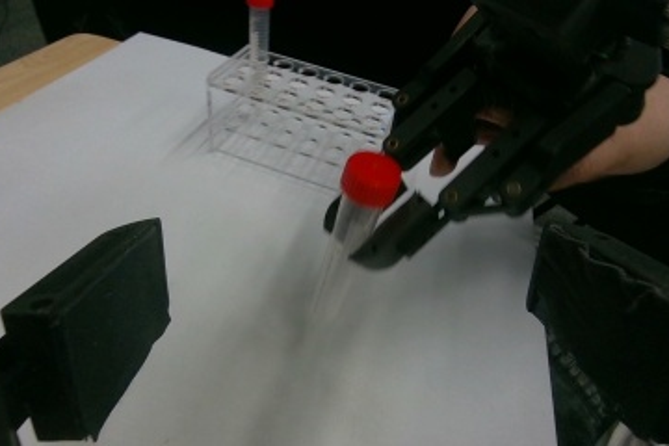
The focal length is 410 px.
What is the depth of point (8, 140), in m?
0.350
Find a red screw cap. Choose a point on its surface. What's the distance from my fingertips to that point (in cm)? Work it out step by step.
Where the fingertips would meet: pixel (344, 250), depth ≈ 11.4 cm
Red screw cap: pixel (372, 171), depth ≈ 15.7 cm
Forward = object depth - fingertip depth = 15.7 - 11.4 = 4.3 cm
Right of the fingertips ≈ 1.5 cm
Down from the fingertips ≈ -2.8 cm
Straight-line distance = √(forward² + right² + down²) = √(4.3² + 1.5² + (-2.8)²) = 5.3 cm
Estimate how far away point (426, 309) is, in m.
0.284
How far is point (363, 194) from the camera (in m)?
0.153
